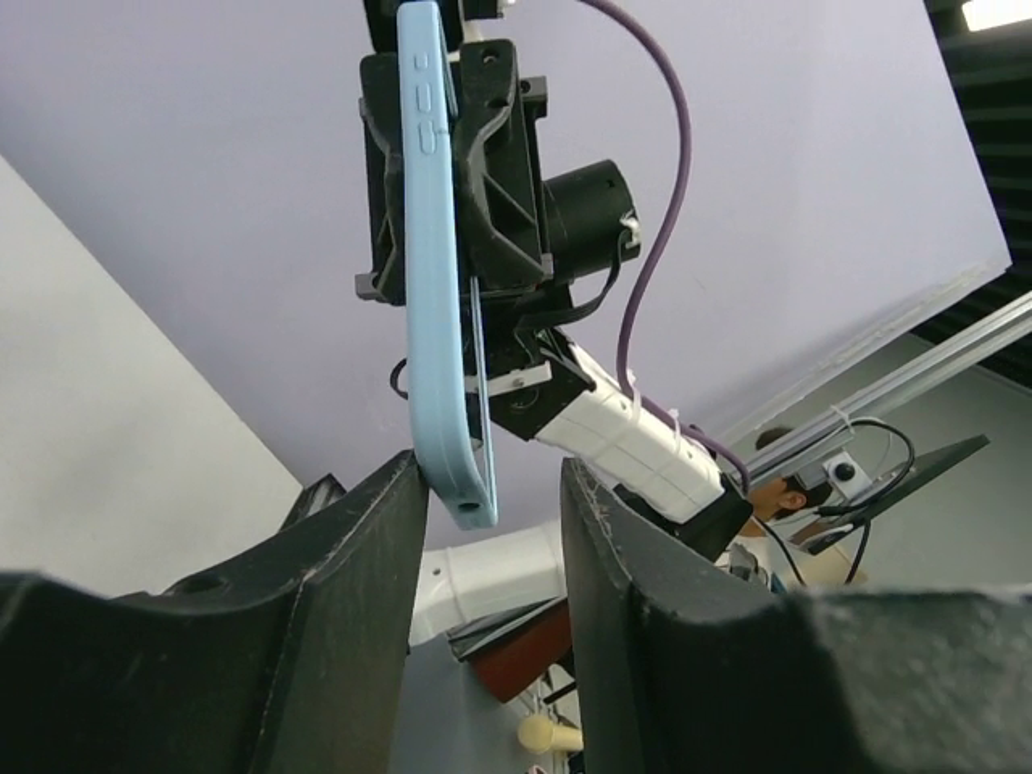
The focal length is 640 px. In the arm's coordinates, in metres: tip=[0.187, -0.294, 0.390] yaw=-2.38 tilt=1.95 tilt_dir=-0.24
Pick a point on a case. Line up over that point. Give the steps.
Case: at (439, 276)
Going straight down, the gripper lands at: (474, 478)
Error right in the picture ~ -0.043 m
Error up in the picture ~ 0.006 m
Picture right, in the arm's axes = (cos(yaw), sin(yaw)) = (cos(-2.38), sin(-2.38)) = (-0.724, -0.690)
Picture up, in the arm's axes = (-sin(yaw), cos(yaw)) = (0.690, -0.724)
Move = error right * picture right + error up * picture up = -0.043 * (-0.724, -0.690) + 0.006 * (0.690, -0.724) = (0.035, 0.025) m
Target = tip + move = (0.187, -0.294) + (0.035, 0.025) = (0.222, -0.269) m
Length of the move = sqrt(0.035**2 + 0.025**2) = 0.043 m
Lined up before moving (within 0.02 m)? 0.043 >= 0.02, so no
